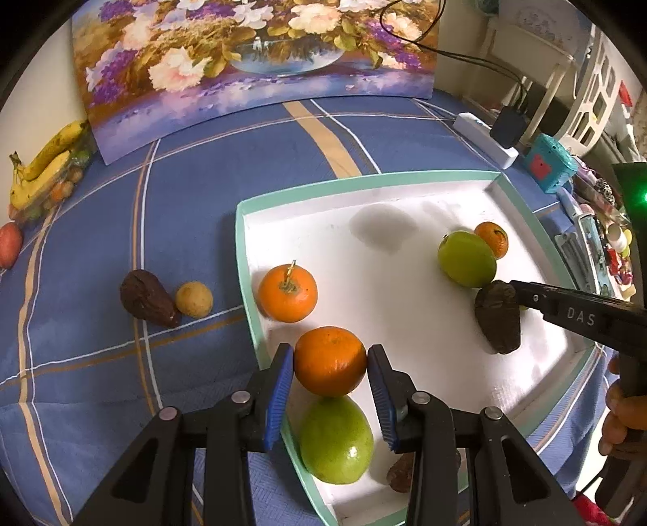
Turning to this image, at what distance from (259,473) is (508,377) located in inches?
7.68

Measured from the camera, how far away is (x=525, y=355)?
15.8 centimetres

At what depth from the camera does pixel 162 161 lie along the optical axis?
0.224 meters

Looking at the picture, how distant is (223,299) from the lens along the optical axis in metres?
0.163

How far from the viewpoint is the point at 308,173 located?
0.216m

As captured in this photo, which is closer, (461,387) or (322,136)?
(461,387)

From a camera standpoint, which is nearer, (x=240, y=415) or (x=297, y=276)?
(x=240, y=415)

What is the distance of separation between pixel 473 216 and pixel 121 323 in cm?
33.9

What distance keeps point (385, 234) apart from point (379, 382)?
13.3 cm

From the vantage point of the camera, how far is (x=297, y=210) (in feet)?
0.618

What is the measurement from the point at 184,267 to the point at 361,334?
0.141 m

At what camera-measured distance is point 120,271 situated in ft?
0.534

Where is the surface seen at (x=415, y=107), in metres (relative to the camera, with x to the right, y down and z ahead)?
(0.152, -0.304, 0.328)

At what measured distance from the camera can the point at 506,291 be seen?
0.147m

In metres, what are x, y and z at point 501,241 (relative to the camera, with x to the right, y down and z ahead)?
(0.149, -0.037, 0.172)

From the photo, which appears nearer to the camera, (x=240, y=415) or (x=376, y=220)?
(x=240, y=415)

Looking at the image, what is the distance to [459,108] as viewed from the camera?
1.228ft

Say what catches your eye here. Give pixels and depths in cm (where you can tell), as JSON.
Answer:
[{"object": "blue plaid cloth", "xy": [182, 211], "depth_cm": 19.2}, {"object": "orange", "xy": [330, 366], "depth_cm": 10.8}, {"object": "green mango", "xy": [336, 439], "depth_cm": 10.3}, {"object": "brown fruit", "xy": [402, 471], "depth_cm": 10.6}, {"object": "flower painting", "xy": [251, 57]}, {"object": "dark fruit", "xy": [148, 297], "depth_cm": 13.6}]
